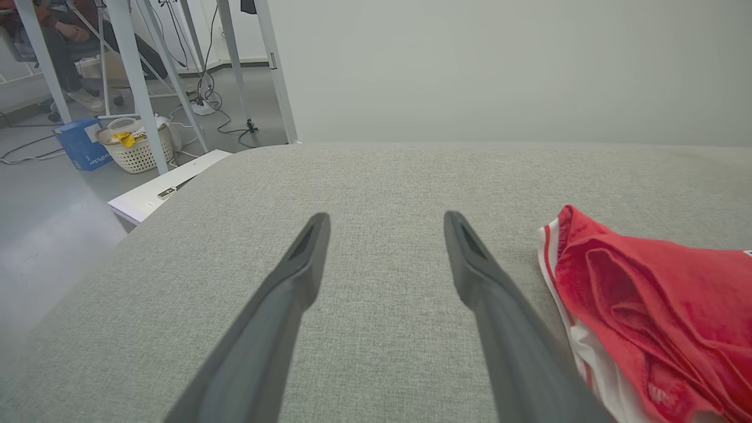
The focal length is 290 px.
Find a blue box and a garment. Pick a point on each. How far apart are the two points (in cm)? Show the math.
Blue box: at (87, 153), depth ≈ 120.9 cm
Garment: at (654, 292), depth ≈ 13.9 cm
Gap across the image ≈ 143.5 cm
Depth gap = 120.9 - 13.9 = 107.0 cm
Total distance = sqrt(gap across the image^2 + depth gap^2) = sqrt(143.5^2 + 107.0^2) = 179.0 cm
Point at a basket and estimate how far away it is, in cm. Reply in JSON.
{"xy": [134, 157], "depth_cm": 113.9}
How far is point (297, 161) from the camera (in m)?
0.387
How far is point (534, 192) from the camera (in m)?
0.285
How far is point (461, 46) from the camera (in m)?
0.476
